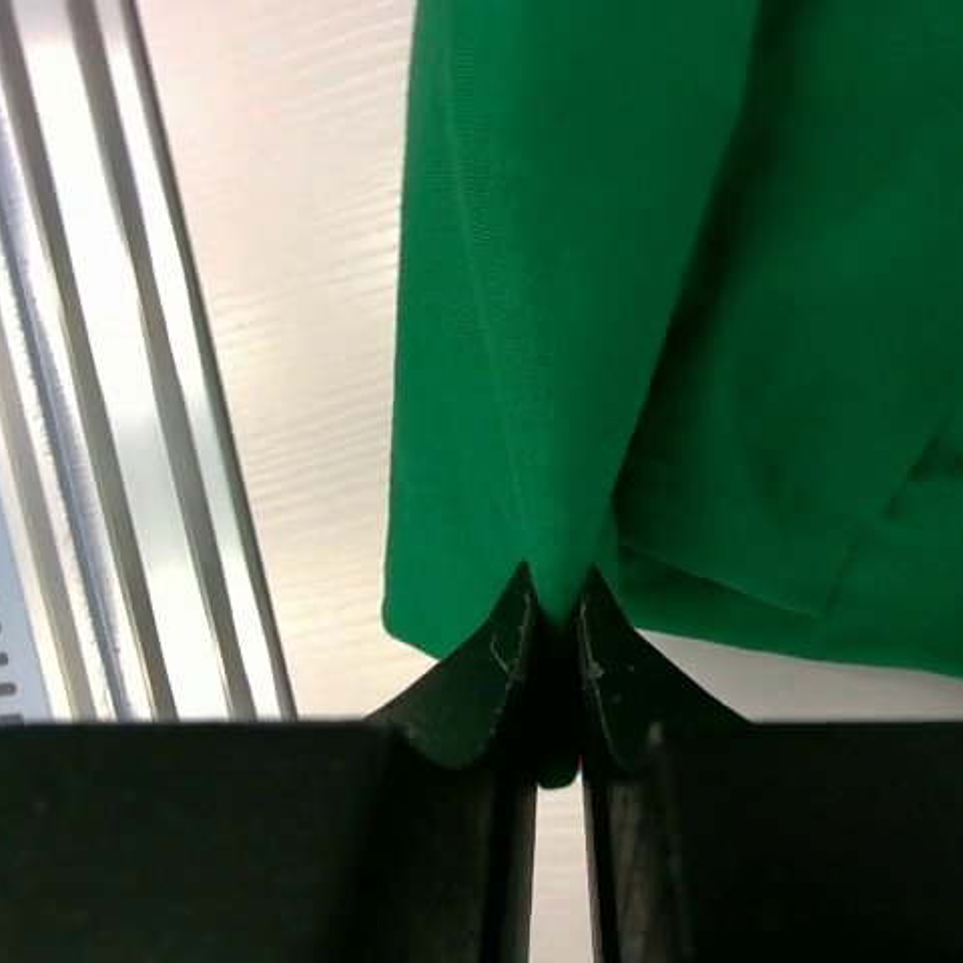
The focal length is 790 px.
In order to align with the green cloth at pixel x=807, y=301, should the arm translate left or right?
right
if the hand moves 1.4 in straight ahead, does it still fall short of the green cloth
yes
